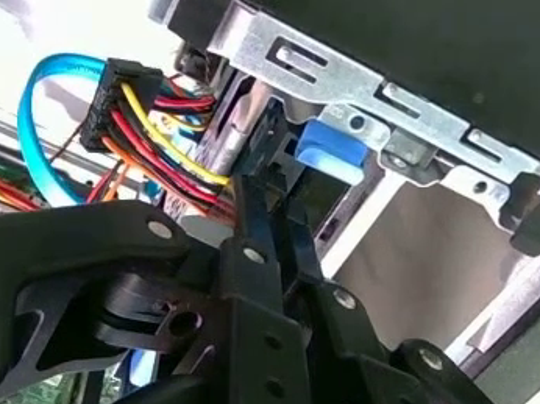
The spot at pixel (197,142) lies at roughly 21.6 cm from the camera.
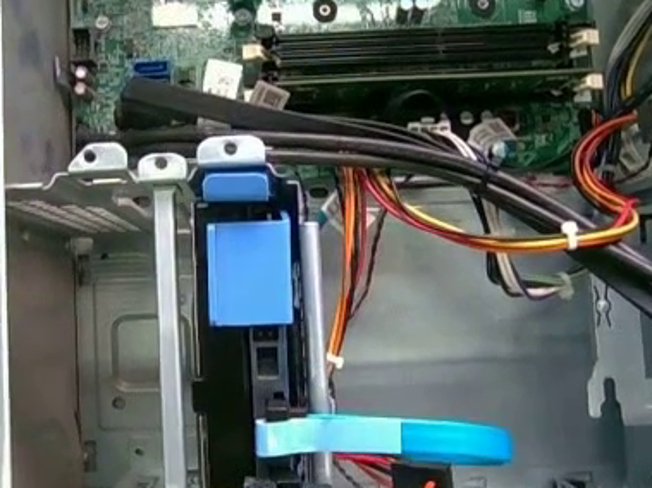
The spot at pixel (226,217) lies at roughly 17.4 cm from the camera.
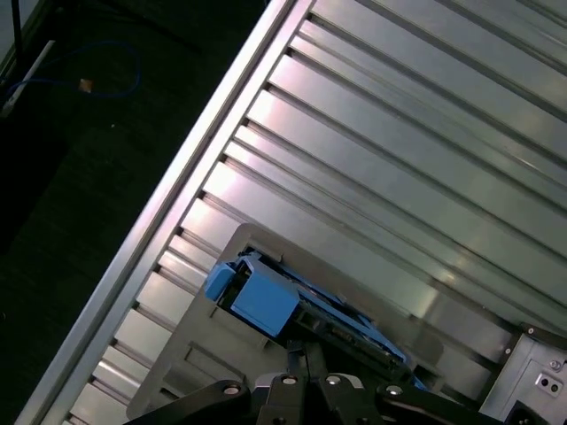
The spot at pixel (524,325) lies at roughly 31.2 cm from the camera.
